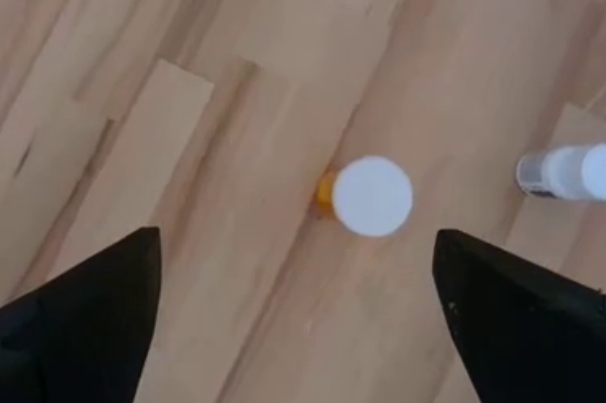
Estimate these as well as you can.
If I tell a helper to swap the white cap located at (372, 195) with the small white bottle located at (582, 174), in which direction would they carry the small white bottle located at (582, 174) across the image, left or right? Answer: left
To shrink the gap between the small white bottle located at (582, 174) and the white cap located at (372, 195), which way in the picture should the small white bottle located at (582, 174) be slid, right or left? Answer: left
